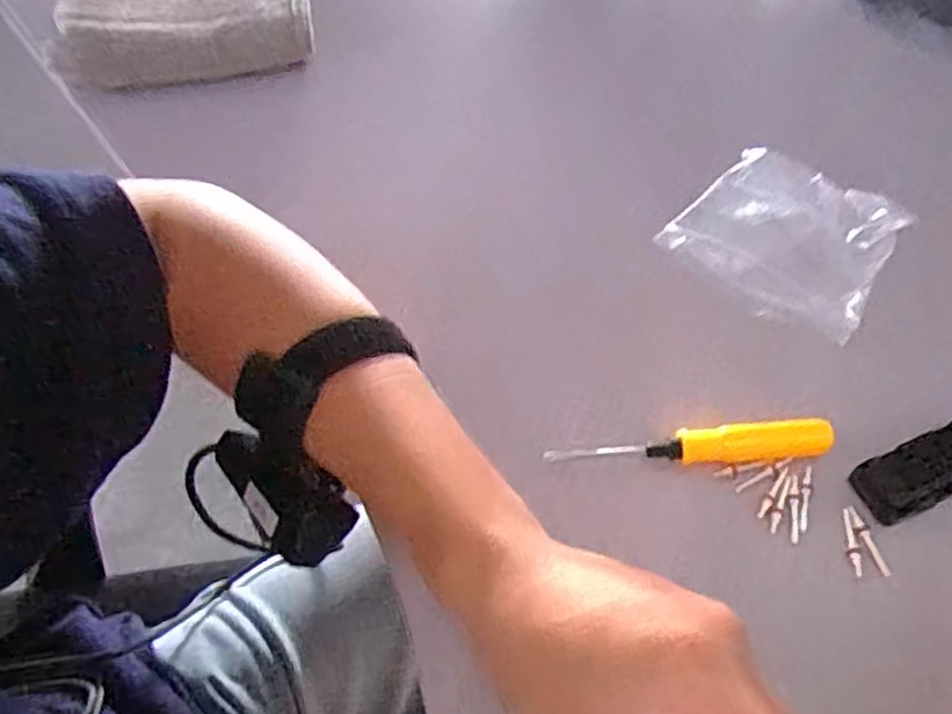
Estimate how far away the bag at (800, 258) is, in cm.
38.7
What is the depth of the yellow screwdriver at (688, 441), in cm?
32.7
